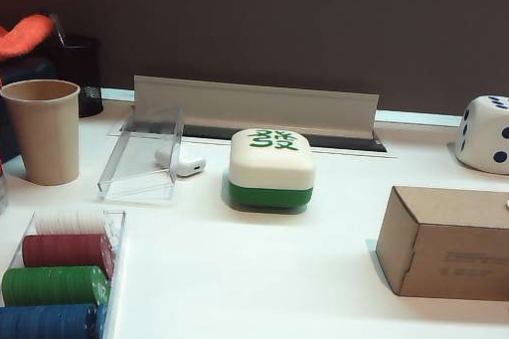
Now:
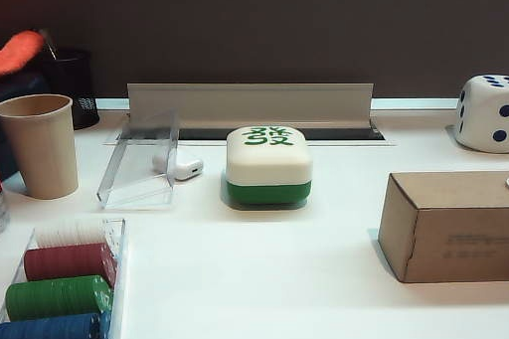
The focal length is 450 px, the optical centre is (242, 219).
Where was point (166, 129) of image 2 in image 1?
[171, 124]
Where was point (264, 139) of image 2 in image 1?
[270, 142]
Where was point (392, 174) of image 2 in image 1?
[394, 187]
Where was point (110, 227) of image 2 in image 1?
[110, 218]
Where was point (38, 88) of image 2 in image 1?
[45, 73]
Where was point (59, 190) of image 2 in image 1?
[59, 177]
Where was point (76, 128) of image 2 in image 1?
[80, 116]
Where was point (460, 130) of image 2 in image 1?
[462, 148]
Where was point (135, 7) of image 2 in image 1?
[148, 0]
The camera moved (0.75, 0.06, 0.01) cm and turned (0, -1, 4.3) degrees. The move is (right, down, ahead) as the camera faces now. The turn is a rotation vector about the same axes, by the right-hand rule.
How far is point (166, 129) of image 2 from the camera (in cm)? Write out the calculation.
Match in image 1: (171, 124)
Lens distortion: small
Corrected for the turn = (171, 124) rotated by (0, 1, -4.3) degrees = (172, 130)
Shift in x = 172 - 166 = 6 px, too small to triangulate
Estimated depth ~ 61.2 cm
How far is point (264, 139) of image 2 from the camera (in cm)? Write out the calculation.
Match in image 1: (270, 142)
Lens distortion: small
Corrected for the turn = (270, 142) rotated by (0, 1, -4.3) degrees = (272, 140)
Shift in x = 272 - 264 = 8 px, too small to triangulate
Estimated depth ~ 45.8 cm
